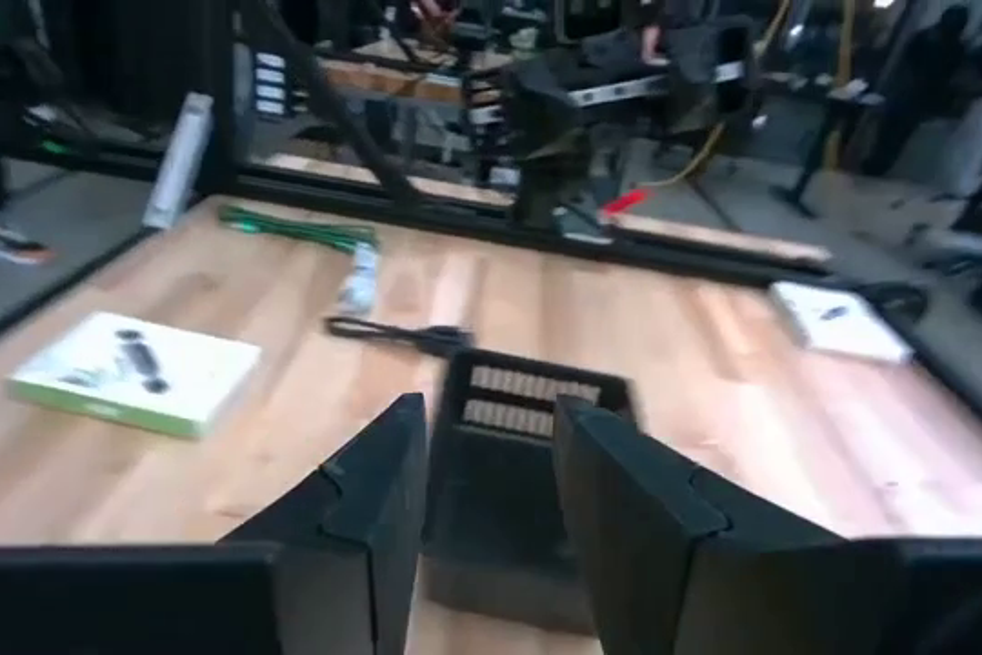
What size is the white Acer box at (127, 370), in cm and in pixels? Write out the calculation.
Physical size ≈ 12.2 cm
Edges: (40, 351), (235, 395)
Size in the image = √((235 - 40)² + (395 - 351)²) = 200 px
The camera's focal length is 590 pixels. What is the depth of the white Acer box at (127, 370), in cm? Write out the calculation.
Depth = focal length · physical size / size in the image = 590 · 12.2 / 200 = 36.0 cm
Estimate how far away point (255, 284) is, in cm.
50.3
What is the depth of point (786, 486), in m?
0.374
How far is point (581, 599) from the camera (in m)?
0.239
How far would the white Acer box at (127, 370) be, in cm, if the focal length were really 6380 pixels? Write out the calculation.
Depth = focal length · physical size / size in the image = 6380 · 12.2 / 200 = 389.2 cm
